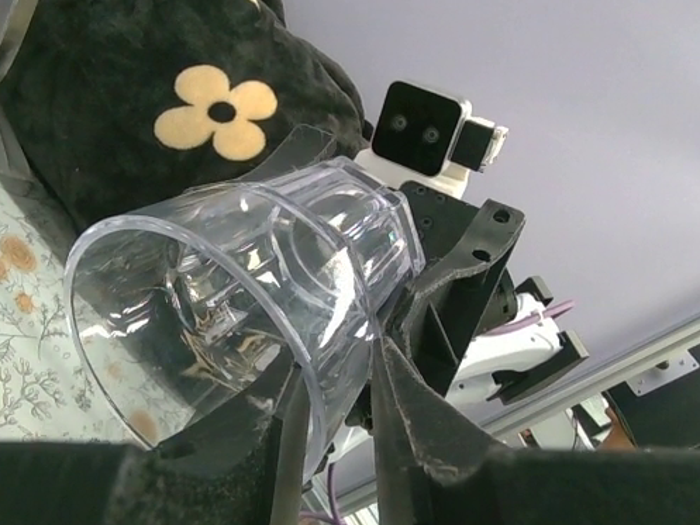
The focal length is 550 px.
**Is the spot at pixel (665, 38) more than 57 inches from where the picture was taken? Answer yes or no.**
no

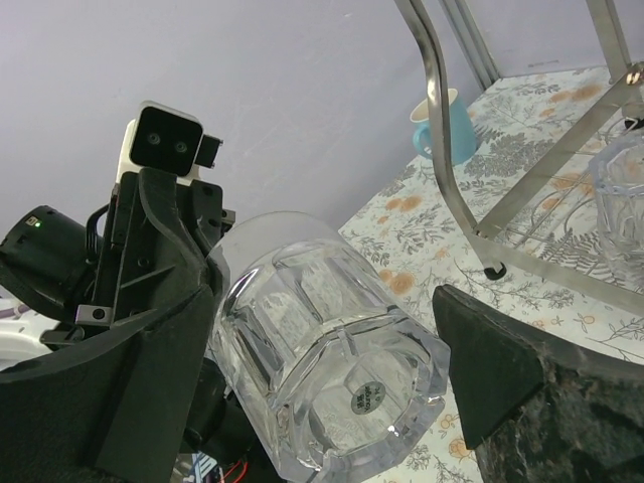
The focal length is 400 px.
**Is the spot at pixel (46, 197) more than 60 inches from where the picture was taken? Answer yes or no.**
no

